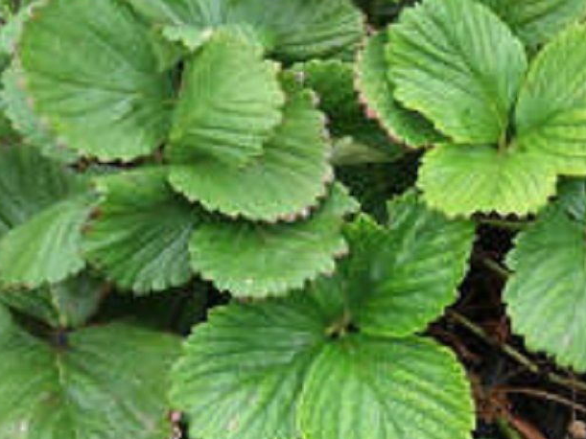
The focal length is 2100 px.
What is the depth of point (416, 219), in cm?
70.3
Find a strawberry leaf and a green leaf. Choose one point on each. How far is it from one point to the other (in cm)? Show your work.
Strawberry leaf: pixel (385, 414), depth ~ 68.2 cm
Green leaf: pixel (73, 400), depth ~ 69.0 cm
Gap in the image plane ~ 10.3 cm
Depth gap = 69.0 - 68.2 = 0.8 cm
Total distance = sqrt(gap in the image plane**2 + depth gap**2) = sqrt(10.3**2 + 0.8**2) = 10.3 cm
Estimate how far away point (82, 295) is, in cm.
70.9
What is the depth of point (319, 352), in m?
0.700
